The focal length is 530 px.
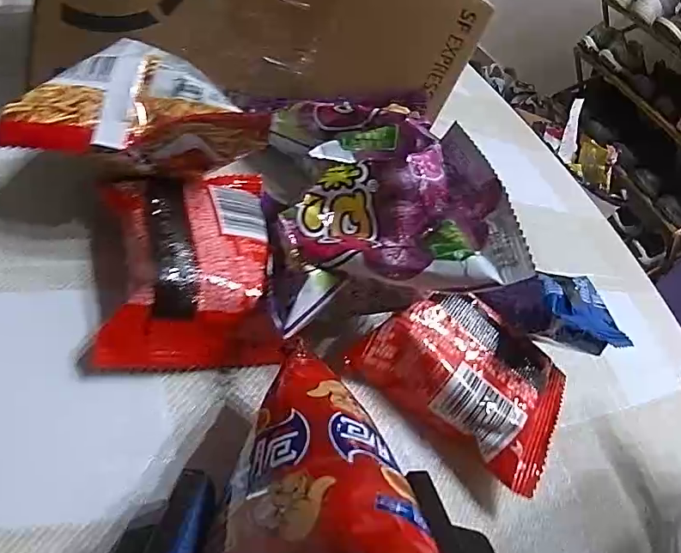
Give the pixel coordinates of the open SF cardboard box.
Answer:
(252,15)

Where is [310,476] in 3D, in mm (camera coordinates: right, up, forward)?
(-5, -35, 87)

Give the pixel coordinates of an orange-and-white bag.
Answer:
(132, 118)

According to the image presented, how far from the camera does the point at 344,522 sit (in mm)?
76

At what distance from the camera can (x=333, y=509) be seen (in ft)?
0.258

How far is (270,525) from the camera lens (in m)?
0.082

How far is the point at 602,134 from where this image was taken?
194.2 centimetres

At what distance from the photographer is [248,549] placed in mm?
80

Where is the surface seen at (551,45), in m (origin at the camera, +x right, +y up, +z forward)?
(1.136, 1.272, 2.472)

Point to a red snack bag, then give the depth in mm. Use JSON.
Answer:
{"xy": [321, 548], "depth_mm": 74}

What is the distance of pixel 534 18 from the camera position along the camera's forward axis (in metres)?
2.572

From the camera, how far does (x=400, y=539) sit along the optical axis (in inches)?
2.88

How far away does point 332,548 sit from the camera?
0.073 meters

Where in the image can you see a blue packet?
(579, 316)
